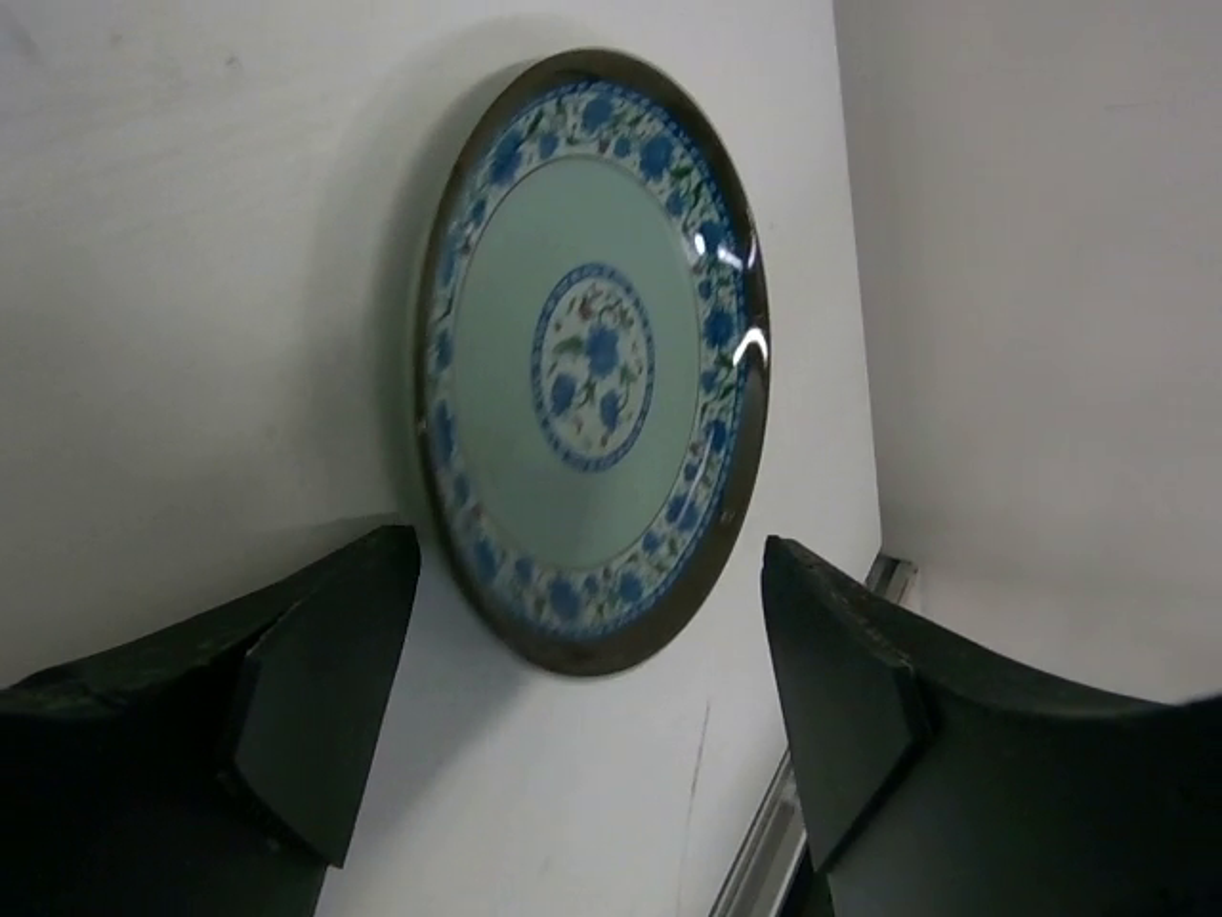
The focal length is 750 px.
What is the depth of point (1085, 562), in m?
0.450
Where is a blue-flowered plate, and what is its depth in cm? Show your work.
Location: (592, 342)
Edge pixels: (590, 50), (590, 673)
Size in the image = 673 - 50 = 623 px
Physical size: about 15.0 cm
Depth = focal length * physical size / size in the image = 750 * 15.0 / 623 = 18.1 cm
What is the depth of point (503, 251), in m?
0.166
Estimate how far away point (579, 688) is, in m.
0.206
